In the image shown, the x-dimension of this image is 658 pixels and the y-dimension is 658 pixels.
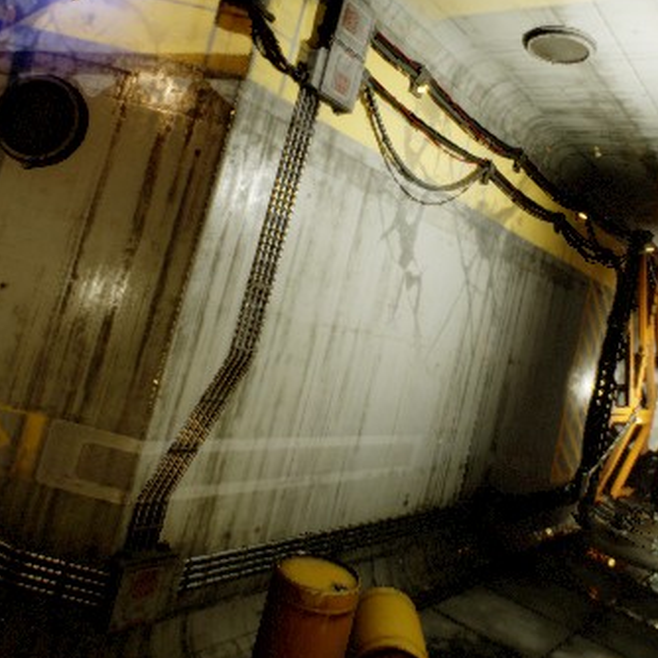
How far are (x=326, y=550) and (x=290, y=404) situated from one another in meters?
2.09

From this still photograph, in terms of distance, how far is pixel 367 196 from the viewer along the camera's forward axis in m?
7.17

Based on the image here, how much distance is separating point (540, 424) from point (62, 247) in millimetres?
9603

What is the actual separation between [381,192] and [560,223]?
5.32m

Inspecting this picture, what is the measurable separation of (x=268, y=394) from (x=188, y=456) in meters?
1.01

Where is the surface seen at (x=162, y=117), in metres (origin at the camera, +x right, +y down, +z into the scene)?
(-1.49, -1.95, 5.69)

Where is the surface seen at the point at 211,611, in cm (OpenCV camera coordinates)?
(-110, 270, 680)

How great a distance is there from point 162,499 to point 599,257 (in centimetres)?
1058

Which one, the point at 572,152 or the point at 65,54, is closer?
the point at 65,54

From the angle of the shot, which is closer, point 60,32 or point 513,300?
point 60,32

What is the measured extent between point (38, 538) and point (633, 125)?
28.9 ft

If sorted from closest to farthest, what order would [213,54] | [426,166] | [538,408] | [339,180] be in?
[213,54], [339,180], [426,166], [538,408]

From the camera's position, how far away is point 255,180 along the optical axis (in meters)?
5.95

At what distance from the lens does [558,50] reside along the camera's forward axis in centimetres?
686

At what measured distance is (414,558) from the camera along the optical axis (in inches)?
377

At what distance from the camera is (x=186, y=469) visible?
6.11 meters

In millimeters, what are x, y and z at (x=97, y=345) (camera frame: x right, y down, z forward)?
(-1975, 97, 5793)

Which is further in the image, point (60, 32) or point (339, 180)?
point (339, 180)

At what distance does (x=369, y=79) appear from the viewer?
6.58 metres

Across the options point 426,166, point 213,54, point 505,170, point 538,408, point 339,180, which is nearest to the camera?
point 213,54

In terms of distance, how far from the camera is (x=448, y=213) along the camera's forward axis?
334 inches

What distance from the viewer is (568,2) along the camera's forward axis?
592 cm

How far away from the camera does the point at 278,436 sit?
22.9ft
